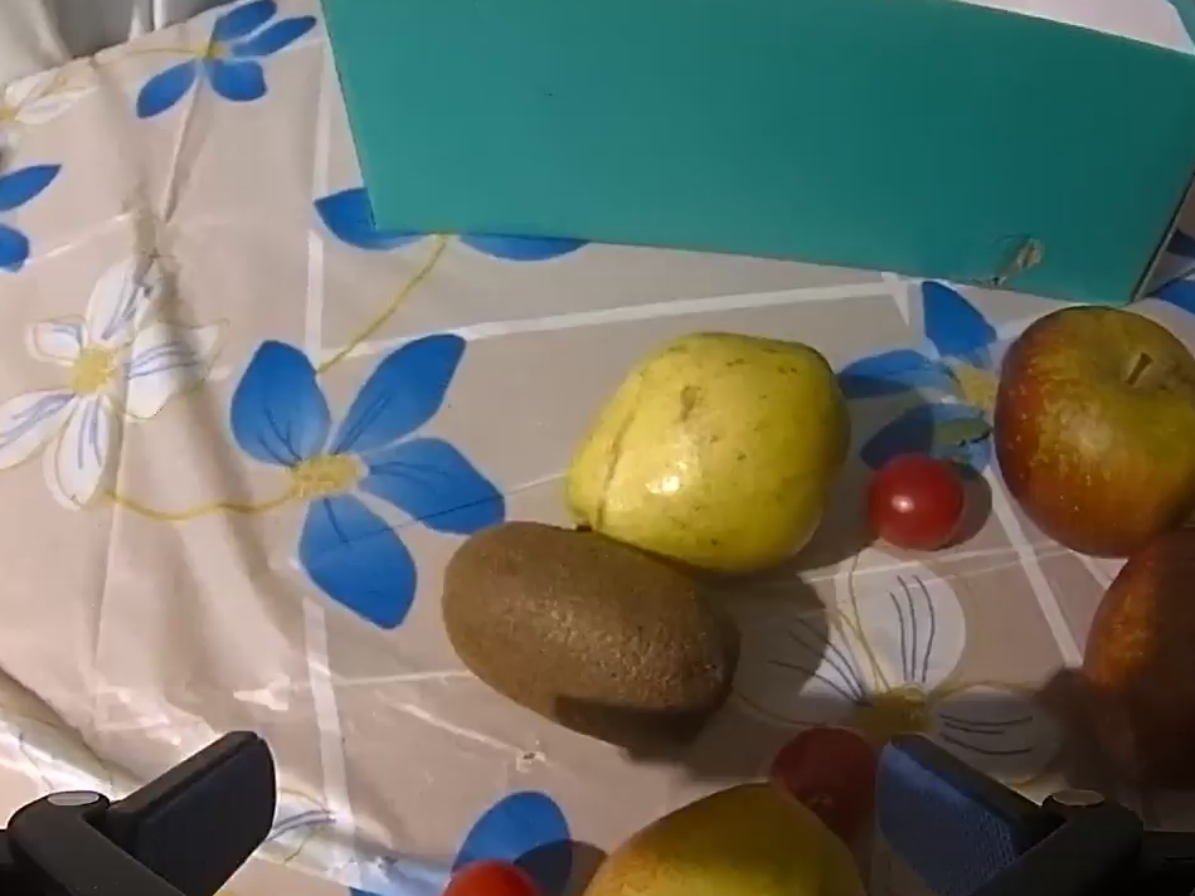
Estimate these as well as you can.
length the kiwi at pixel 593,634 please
6.9 centimeters end to end.
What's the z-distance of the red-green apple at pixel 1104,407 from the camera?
21.0 centimeters or so.
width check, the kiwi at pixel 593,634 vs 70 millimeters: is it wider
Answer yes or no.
no
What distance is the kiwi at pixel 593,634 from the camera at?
The kiwi at pixel 593,634 sits about 19.9 centimeters away.
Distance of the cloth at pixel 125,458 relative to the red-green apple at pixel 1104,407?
Estimated: 28.6 centimeters.
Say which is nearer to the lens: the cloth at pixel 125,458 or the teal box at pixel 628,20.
The teal box sits closer.
